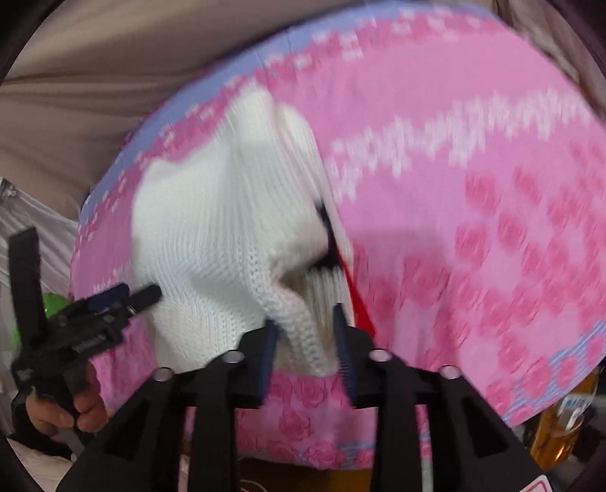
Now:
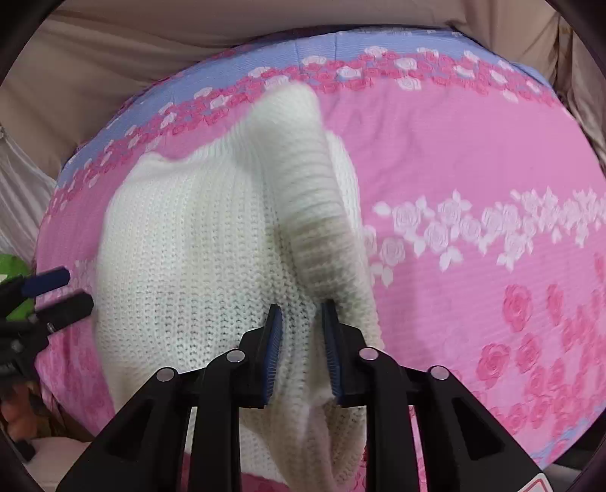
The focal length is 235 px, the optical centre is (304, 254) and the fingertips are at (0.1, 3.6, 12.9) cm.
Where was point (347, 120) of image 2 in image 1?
[305, 95]
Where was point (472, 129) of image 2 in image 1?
[410, 72]
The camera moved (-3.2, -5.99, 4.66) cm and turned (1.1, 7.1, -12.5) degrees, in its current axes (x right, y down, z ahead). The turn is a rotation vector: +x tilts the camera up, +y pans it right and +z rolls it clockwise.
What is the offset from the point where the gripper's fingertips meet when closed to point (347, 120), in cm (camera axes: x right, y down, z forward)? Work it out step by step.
In image 1: (305, 95)
Lens distortion: large, but it mostly cancels out here
With the camera's turn undone = (305, 95) rotated by (-1.1, -7.1, 12.5) degrees = (310, 103)
Disparity in x = 310 - 347 = -37 px
Pixels from centre = 310 - 304 = 6 px
Depth = (focal length * move right - pixels from centre * move ahead) / disparity = (235 * (-3.2) - 6 * 4.66) / (-37) = (-752 - 27.96) / (-37) = -779.96 / (-37) = 21.1 cm
Right of the camera: about 4.4 cm
Down from the camera: about -13.9 cm
From the fingertips = (right, down, depth) - fingertips = (4.4, -13.9, 21.1) - (0.1, 3.6, 12.9) = (4.3, -17.5, 8.2) cm
Between the fingers? no
